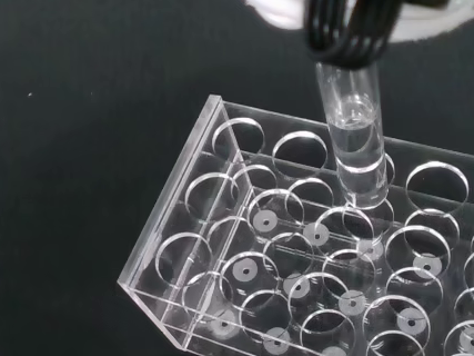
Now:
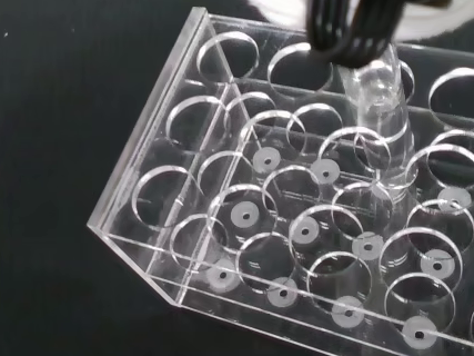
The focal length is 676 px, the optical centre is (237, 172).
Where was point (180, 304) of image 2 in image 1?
[185, 348]
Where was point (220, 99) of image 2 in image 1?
[227, 172]
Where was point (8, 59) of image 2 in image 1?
[32, 118]
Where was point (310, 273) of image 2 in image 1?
[302, 328]
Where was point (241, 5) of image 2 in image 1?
[244, 81]
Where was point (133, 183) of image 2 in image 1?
[156, 245]
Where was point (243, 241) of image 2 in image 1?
[244, 296]
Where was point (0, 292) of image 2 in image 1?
[21, 332]
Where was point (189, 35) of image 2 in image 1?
[206, 117]
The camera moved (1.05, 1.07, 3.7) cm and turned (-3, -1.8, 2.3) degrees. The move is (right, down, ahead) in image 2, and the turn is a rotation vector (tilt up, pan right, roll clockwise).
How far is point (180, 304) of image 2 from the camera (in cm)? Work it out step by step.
In image 1: (185, 348)
Lens distortion: small
Without the rotation = (185, 348) rotated by (3, 1.8, -2.3) degrees = (213, 312)
Shift in x = 213 - 180 = 33 px
Pixels from centre = 213 - 237 = -24 px
Depth = (focal length * move right - pixels from centre * move ahead) / shift = (676 * 1.05 - (-24) * 3.7) / 33 = (709.8 - (-88.8)) / 33 = 798.6 / 33 = 24.2 cm
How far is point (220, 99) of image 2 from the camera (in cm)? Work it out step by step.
In image 1: (227, 172)
Lens distortion: small
Without the rotation = (227, 172) rotated by (3, 1.8, -2.3) degrees = (248, 137)
Shift in y = 137 - 99 = 38 px
Pixels from centre = 137 - 172 = -35 px
Depth = (focal length * move down - pixels from centre * move ahead) / shift = (676 * 1.07 - (-35) * 3.7) / 38 = (723.32 - (-129.5)) / 38 = 852.82 / 38 = 22.4 cm
